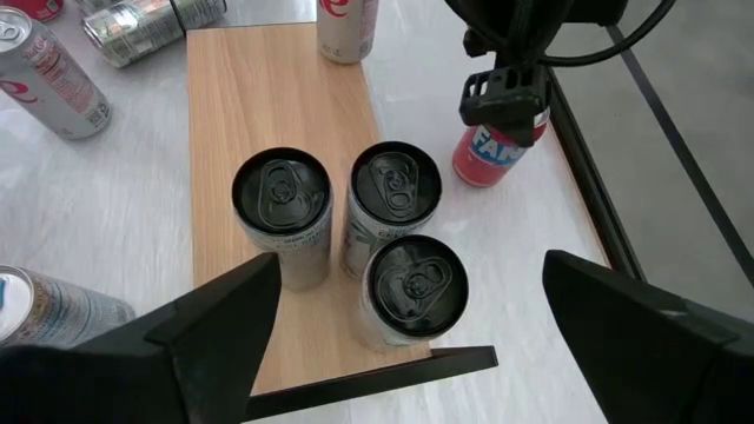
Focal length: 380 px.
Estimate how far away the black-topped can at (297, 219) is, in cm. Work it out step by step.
Real span ≈ 5.2 cm
Edge pixels: (239, 219), (331, 219)
Apparent span = 331 - 239 = 92 px
Distance from the camera = focal length * real span / apparent span = 380 * 5.2 / 92 = 21.5 cm
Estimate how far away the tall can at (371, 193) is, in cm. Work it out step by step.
Real span ≈ 5.0 cm
Edge pixels: (351, 169), (405, 235)
Apparent span = sqrt((405 - 351)^2 + (235 - 169)^2) = 85 px
Distance from the camera = focal length * real span / apparent span = 380 * 5.0 / 85 = 22.4 cm
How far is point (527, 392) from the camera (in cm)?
37.9
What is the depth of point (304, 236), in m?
0.22
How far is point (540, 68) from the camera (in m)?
0.26
